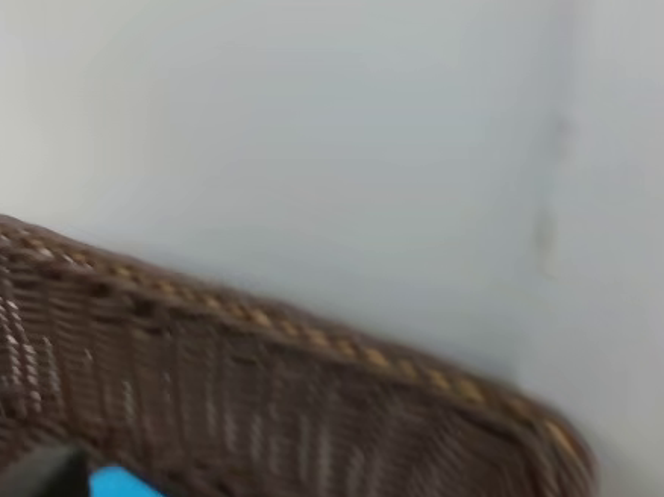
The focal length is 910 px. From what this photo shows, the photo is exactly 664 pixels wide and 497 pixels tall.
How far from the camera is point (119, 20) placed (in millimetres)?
401

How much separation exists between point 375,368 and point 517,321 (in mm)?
72

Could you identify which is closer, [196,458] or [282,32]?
[282,32]

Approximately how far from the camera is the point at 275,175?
418mm

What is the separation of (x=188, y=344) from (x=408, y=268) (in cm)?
10.6

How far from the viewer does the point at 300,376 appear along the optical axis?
0.40m

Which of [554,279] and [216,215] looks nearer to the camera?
[554,279]

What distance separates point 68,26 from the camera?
0.42 meters

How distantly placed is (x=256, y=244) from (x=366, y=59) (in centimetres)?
13.6

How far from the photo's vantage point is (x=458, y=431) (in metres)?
0.38

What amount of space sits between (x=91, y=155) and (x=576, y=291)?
0.25 metres

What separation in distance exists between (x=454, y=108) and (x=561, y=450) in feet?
0.46

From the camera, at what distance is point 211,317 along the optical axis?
1.317 feet

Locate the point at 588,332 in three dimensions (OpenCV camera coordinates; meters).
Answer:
(0.109, 0.036, 0.386)

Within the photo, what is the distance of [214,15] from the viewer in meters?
0.37

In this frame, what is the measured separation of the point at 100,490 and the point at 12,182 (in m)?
0.18

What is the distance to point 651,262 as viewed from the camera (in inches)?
13.70

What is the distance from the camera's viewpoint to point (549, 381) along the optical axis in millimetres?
414

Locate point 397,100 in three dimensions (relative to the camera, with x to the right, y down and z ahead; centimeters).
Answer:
(2.6, -5.8, 35.7)

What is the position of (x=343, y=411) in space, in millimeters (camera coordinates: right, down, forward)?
(5, 72, 403)
